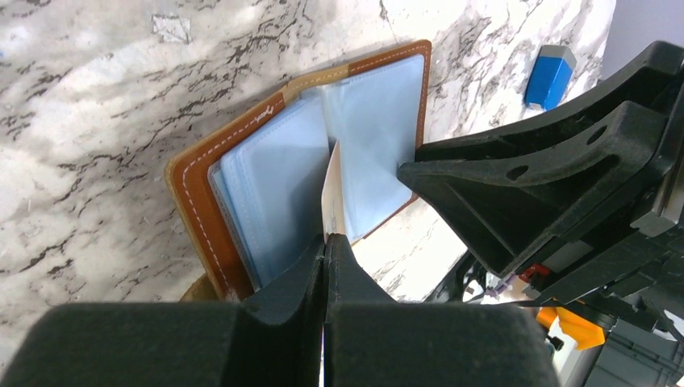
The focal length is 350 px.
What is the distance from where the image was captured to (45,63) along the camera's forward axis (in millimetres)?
92

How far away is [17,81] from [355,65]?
0.12m

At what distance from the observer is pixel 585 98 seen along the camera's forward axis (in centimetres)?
14.5

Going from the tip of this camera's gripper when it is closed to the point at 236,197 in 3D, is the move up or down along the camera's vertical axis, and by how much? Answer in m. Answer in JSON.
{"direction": "up", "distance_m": 0.018}

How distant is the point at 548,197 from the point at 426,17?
0.387ft

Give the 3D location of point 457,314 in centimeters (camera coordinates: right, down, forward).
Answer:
(1.1, 1.1, 3.3)

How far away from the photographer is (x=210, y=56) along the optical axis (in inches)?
4.71

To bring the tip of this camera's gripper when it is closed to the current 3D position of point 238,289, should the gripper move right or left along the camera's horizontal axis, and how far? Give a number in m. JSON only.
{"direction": "left", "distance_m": 0.032}

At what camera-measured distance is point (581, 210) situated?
0.12 metres

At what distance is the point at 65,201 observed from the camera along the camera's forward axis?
10.5 cm

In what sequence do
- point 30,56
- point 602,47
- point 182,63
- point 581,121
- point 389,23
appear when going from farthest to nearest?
point 602,47, point 389,23, point 581,121, point 182,63, point 30,56

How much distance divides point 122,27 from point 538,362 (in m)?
0.12

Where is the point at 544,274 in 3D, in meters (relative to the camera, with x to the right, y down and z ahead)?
(0.091, 0.035, 0.159)

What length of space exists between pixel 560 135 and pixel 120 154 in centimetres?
17.2

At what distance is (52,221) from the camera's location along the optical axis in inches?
4.10

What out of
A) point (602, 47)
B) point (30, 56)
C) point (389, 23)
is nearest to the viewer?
point (30, 56)

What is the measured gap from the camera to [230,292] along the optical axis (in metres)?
0.12

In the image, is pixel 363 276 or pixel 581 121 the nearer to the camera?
pixel 363 276

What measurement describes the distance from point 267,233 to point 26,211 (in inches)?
2.79

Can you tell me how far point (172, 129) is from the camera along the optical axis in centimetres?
11.9

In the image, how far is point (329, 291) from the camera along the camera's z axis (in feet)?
0.28

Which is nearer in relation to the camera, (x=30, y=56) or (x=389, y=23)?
(x=30, y=56)

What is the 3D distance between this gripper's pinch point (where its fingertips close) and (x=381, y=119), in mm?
70

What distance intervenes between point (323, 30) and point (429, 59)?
0.238 feet

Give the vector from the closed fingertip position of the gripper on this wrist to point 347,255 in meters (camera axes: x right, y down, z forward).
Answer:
(0.008, 0.000, -0.035)

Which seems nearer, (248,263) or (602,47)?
(248,263)

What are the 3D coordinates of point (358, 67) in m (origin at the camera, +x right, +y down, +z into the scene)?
(0.006, -0.060, 0.159)
